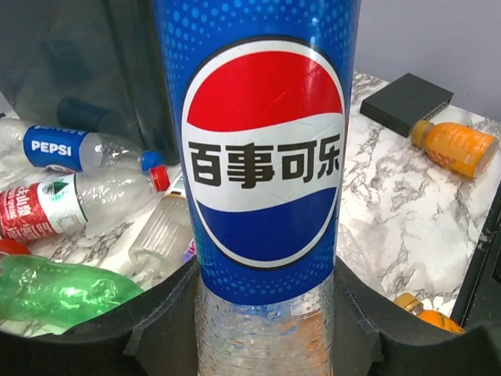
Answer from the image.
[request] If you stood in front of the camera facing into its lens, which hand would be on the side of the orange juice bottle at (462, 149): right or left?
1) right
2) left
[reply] 2)
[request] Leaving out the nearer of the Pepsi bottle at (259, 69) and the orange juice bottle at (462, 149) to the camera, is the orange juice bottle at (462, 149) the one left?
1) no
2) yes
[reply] 2)
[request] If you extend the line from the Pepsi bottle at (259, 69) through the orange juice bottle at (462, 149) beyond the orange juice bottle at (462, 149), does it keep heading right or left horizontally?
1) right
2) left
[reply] 1)
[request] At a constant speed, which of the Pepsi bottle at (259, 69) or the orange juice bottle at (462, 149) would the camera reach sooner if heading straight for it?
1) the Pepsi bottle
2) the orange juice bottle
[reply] 1)
